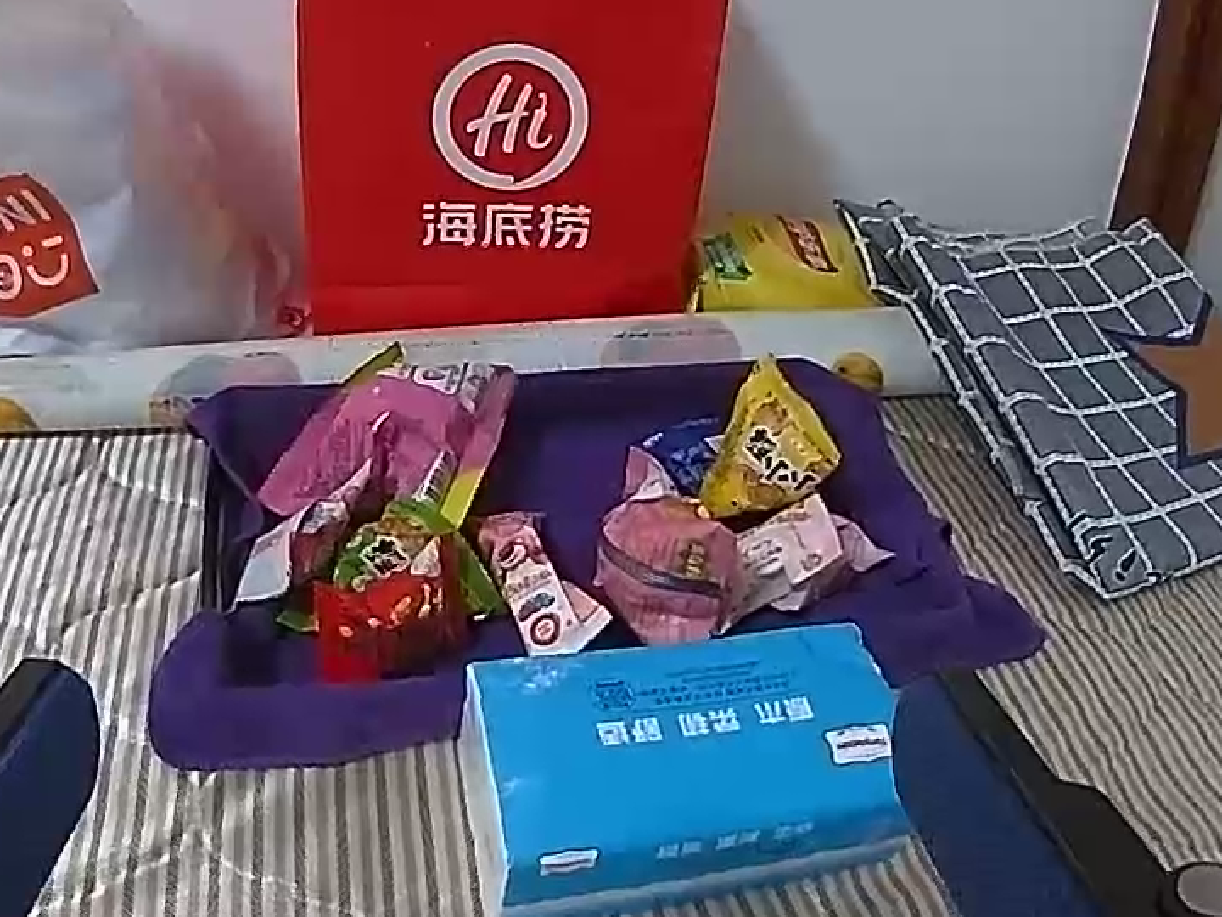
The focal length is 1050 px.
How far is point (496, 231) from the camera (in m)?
0.590
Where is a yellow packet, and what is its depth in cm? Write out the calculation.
Location: (764, 457)
Opposite edges: (728, 420), (798, 504)
Span in the image = √((798 - 728)² + (504 - 420)²) = 109 px
True span ≈ 5.2 cm
Depth = focal length · true span / span in the image = 1050 · 5.2 / 109 = 50.1 cm
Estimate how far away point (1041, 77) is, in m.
0.721
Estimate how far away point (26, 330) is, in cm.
53.6
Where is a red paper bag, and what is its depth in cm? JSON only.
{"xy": [511, 106], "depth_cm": 54.8}
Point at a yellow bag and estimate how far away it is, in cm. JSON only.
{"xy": [778, 262], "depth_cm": 66.8}
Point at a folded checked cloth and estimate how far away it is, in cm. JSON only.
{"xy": [1092, 377], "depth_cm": 58.9}
